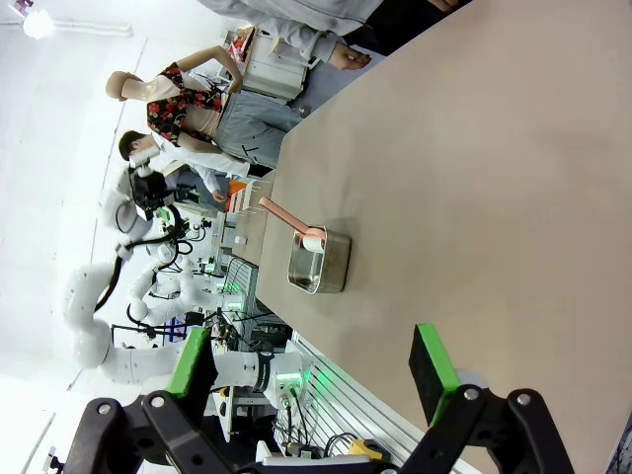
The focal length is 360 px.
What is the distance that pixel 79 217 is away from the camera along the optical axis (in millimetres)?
3995

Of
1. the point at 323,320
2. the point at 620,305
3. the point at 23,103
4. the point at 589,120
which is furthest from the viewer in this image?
the point at 23,103

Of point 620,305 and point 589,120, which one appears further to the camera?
point 589,120

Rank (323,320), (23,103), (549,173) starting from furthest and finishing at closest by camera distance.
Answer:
(23,103) > (323,320) > (549,173)

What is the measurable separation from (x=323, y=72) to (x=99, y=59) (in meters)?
3.02

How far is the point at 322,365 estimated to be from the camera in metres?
0.99

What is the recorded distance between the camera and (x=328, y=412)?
0.91 meters

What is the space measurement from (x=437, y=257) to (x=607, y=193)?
0.23 meters

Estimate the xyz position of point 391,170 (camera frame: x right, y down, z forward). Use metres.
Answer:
(0.120, -0.119, 0.563)

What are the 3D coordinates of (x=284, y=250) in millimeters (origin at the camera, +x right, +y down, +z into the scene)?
(-92, 19, 1010)

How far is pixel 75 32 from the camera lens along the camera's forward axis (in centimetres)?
342.5

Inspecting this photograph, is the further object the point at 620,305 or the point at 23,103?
the point at 23,103

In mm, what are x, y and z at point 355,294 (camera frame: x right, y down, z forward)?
(64, 87, 604)

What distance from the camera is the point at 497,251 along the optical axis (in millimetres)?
344

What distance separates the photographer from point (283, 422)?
3.715ft

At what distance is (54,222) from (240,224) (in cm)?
310.3

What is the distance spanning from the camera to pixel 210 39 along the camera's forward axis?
410.5 cm

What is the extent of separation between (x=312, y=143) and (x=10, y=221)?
192.56 inches

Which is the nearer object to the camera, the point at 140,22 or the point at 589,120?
the point at 589,120

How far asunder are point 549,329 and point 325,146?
69.4cm

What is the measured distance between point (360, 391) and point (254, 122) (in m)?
1.31

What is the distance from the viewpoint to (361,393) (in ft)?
2.56

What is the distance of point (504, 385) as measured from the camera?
0.30 meters
